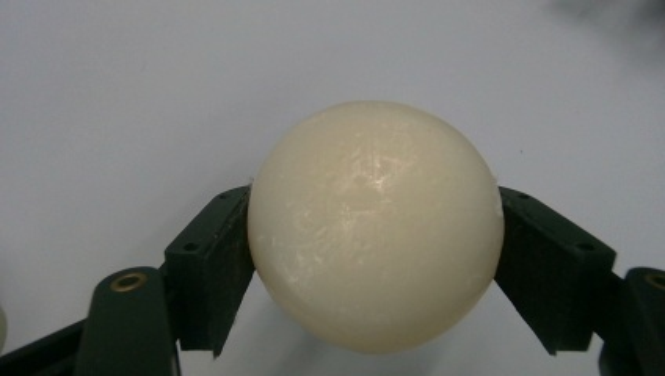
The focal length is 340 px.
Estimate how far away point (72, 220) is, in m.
0.161
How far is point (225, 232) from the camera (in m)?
0.075
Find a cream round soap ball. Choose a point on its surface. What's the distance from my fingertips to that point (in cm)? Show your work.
Where the fingertips would meet: pixel (363, 207), depth ~ 11.2 cm
Cream round soap ball: pixel (375, 224), depth ~ 7.1 cm
Ahead = object depth - fingertip depth = 7.1 - 11.2 = -4.1 cm
Right of the fingertips ~ -0.1 cm
Down from the fingertips ~ 0.1 cm
Straight-line distance = sqrt(ahead**2 + right**2 + down**2) = sqrt((-4.1)**2 + (-0.1)**2 + 0.1**2) = 4.1 cm
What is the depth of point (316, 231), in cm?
7.2
